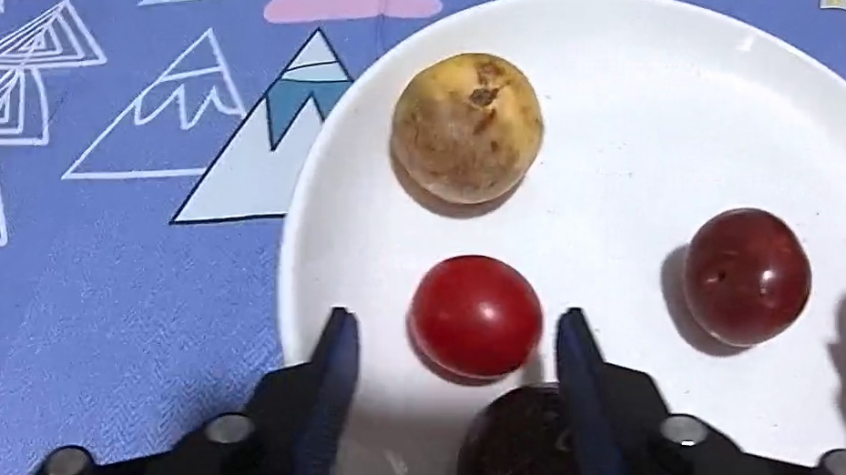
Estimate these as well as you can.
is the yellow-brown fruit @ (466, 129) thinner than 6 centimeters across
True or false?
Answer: true
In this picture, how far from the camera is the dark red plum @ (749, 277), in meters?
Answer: 0.135
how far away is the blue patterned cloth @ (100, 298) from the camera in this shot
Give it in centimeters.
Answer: 15.6
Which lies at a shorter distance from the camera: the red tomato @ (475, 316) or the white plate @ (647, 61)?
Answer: red tomato
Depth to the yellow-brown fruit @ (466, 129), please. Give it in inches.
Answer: 6.1
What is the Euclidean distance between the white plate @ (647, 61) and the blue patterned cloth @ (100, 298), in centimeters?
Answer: 22.7
